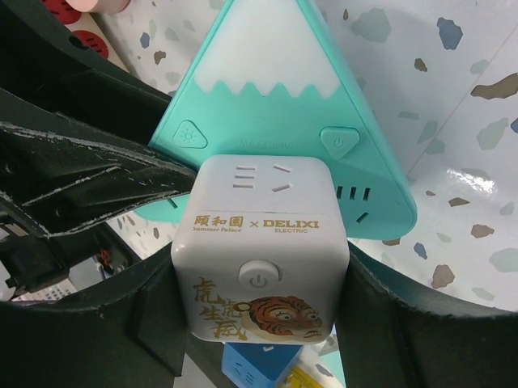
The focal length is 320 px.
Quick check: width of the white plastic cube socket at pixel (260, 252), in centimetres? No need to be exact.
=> About 5 centimetres
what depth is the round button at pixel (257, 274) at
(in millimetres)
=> About 99 millimetres
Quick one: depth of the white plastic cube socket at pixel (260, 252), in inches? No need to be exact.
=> About 4 inches
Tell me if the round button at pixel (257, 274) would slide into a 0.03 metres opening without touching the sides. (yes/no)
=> Yes
